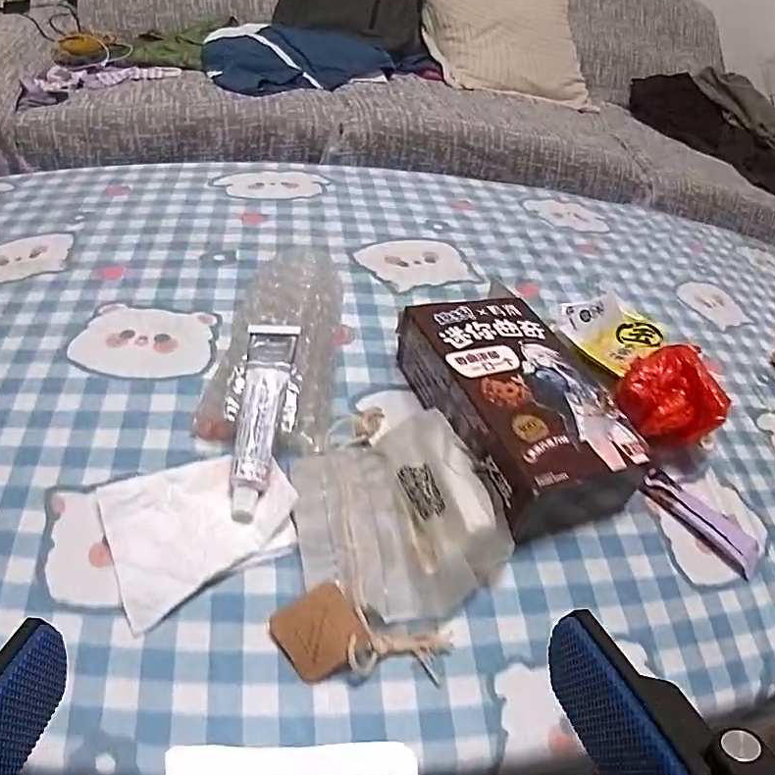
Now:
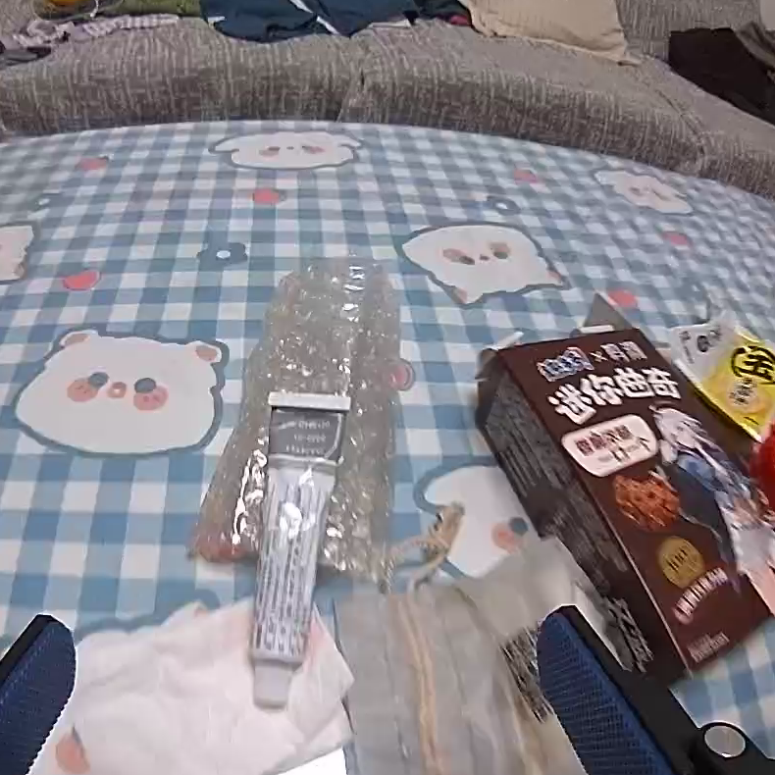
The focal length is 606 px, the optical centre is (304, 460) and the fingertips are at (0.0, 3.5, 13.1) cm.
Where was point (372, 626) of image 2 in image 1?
[313, 470]
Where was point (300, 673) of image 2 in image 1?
[263, 498]
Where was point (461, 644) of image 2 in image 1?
[372, 476]
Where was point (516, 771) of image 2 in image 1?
[411, 556]
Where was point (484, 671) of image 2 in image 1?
[386, 490]
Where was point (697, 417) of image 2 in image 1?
[561, 353]
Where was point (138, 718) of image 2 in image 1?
[151, 523]
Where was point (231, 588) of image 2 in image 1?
[218, 453]
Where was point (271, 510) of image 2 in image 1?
[247, 392]
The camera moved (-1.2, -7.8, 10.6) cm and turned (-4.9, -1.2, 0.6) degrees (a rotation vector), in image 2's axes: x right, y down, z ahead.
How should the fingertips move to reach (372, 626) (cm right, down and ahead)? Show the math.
In image 1: (313, 470)
Lens distortion: small
Corrected for the turn = (313, 470) rotated by (4.9, 1.2, -0.6) degrees = (326, 418)
Shift in y = 418 − 626 = -208 px
Pixels from centre = 418 − 460 = -42 px
Depth = (focal length × move down − pixels from centre × move ahead) ÷ shift = (606 × (-7.8) − (-42) × 10.6) ÷ (-208) = (-4726.8 − (-445.2)) ÷ (-208) = -4281.6 ÷ (-208) = 20.6 cm
Right of the camera ≈ 2.4 cm
Down from the camera ≈ 5.8 cm
From the fingertips = (right, down, depth) − fingertips = (2.4, 5.8, 20.6) − (0.0, 3.5, 13.1) = (2.4, 2.3, 7.5) cm
If I closed now, would that point be between the fingertips? no
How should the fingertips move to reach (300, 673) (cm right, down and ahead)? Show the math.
In image 1: (263, 498)
Lens distortion: small
Corrected for the turn = (263, 498) rotated by (4.9, 1.2, -0.6) degrees = (276, 446)
Shift in y = 446 − 673 = -227 px
Pixels from centre = 446 − 460 = -14 px
Depth = (focal length × move down − pixels from centre × move ahead) ÷ shift = (606 × (-7.8) − (-14) × 10.6) ÷ (-227) = (-4726.8 − (-148.4)) ÷ (-227) = -4578.4 ÷ (-227) = 20.2 cm
Right of the camera ≈ -0.1 cm
Down from the camera ≈ 7.4 cm
From the fingertips = (right, down, depth) − fingertips = (-0.1, 7.4, 20.2) − (0.0, 3.5, 13.1) = (-0.1, 3.9, 7.1) cm
If I closed now, would that point be between the fingertips? no
